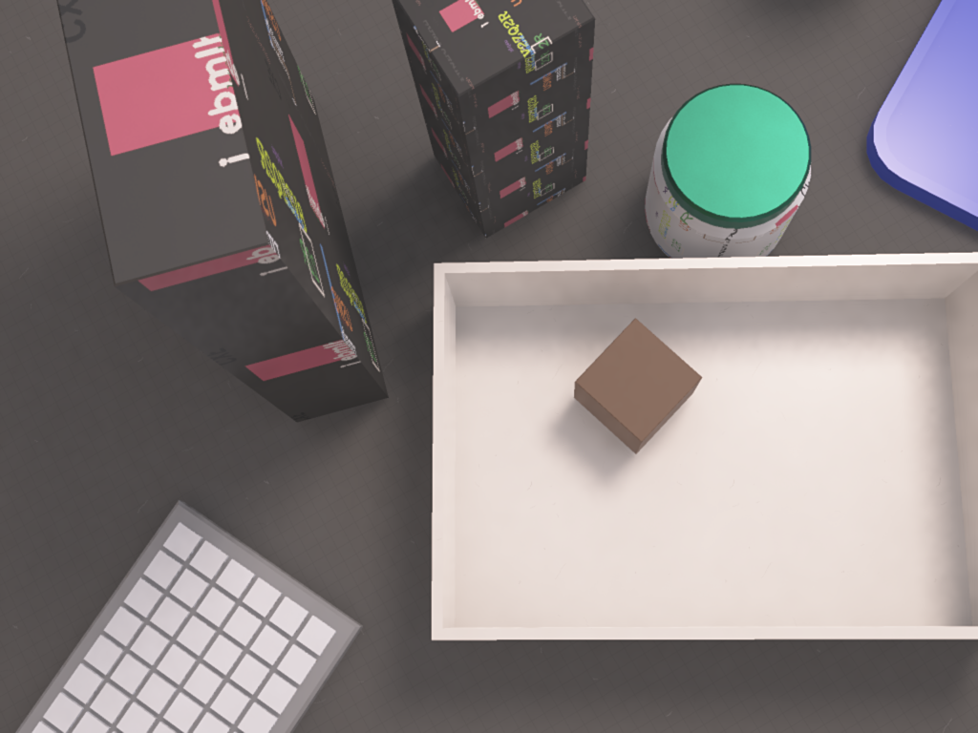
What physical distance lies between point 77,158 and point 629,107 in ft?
1.147

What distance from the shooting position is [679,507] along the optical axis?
687mm

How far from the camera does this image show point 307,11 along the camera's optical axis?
0.769 metres

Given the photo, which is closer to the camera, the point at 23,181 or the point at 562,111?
the point at 562,111

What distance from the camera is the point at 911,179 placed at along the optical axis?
0.704 meters

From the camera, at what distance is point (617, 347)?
658mm

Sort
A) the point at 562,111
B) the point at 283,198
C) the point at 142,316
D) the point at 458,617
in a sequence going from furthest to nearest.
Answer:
1. the point at 142,316
2. the point at 458,617
3. the point at 562,111
4. the point at 283,198

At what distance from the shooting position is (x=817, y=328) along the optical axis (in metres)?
0.704

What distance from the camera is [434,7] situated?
21.28 inches

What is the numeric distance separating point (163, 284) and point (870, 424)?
1.411ft

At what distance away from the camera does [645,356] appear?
2.152 ft

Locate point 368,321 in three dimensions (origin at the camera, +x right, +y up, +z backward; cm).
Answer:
(-7.2, 2.7, -71.4)

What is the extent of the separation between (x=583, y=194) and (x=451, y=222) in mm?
83

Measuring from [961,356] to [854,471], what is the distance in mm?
88

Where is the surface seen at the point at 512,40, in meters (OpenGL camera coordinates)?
(0.010, 0.146, -0.535)

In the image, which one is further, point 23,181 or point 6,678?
point 23,181

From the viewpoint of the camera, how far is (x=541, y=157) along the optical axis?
25.84 inches
